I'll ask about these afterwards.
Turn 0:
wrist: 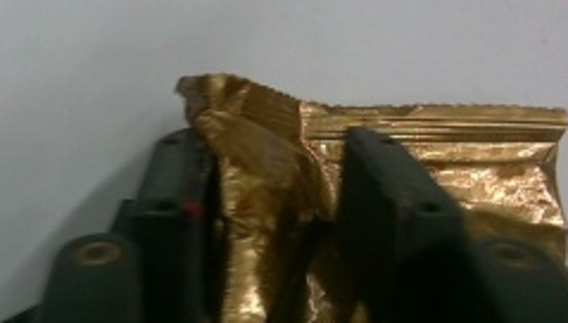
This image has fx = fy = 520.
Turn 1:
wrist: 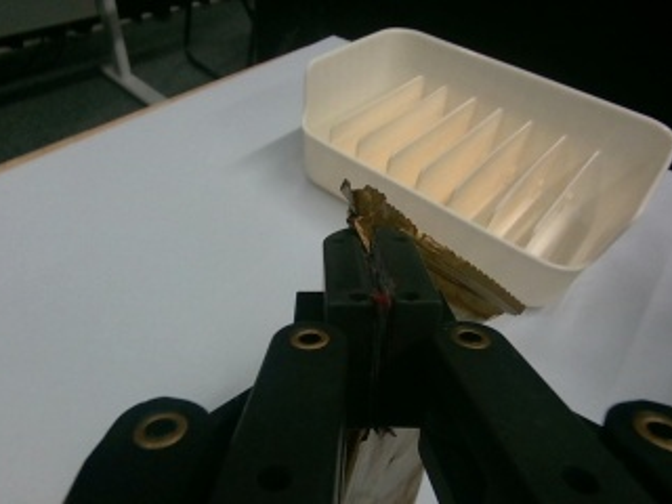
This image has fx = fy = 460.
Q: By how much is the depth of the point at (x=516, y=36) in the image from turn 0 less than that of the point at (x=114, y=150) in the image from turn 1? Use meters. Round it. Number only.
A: 0.23
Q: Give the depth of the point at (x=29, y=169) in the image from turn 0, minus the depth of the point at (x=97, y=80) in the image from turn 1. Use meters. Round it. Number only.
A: -1.66
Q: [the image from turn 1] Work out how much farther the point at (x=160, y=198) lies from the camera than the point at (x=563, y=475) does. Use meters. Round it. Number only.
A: 0.30
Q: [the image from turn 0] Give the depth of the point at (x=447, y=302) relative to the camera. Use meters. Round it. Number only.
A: 0.07
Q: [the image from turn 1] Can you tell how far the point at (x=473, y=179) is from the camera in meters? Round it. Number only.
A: 0.31
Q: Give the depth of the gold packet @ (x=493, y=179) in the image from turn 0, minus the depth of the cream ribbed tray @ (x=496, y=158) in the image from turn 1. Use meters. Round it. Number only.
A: -0.23
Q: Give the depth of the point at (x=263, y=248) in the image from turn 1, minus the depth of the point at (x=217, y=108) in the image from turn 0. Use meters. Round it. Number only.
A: 0.24
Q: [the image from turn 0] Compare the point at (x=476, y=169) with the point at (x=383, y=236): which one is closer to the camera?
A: point at (x=383, y=236)
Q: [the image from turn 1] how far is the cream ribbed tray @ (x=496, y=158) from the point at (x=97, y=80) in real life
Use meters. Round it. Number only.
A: 1.89
